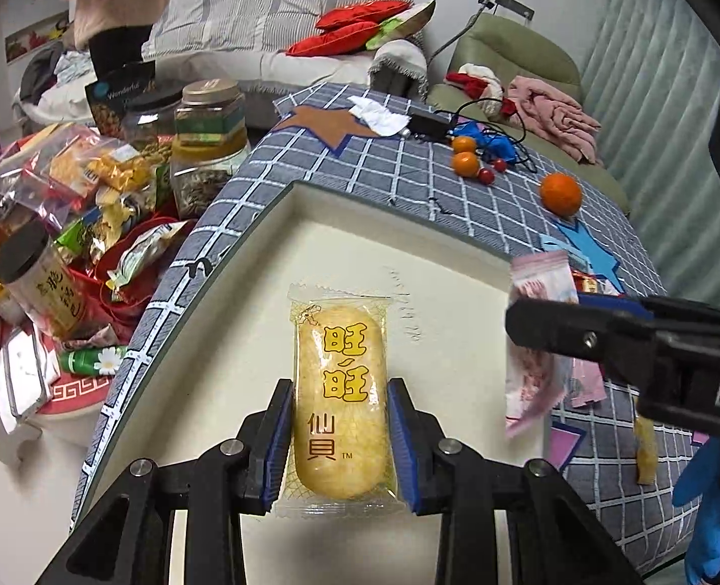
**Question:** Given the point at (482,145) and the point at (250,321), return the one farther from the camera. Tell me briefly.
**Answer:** The farther one is the point at (482,145).

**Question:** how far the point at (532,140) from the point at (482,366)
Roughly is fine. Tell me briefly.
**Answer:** Straight line: 121cm.

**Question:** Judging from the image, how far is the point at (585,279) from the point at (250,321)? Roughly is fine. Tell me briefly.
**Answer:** roughly 31cm

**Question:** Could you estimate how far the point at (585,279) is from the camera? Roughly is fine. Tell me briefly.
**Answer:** Roughly 26cm from the viewpoint.

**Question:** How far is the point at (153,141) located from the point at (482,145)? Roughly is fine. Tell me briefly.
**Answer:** It's about 56cm.

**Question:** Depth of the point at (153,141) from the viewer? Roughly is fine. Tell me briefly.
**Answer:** That's 41cm.

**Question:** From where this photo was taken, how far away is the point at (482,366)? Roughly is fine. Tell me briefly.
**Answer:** Approximately 20cm.

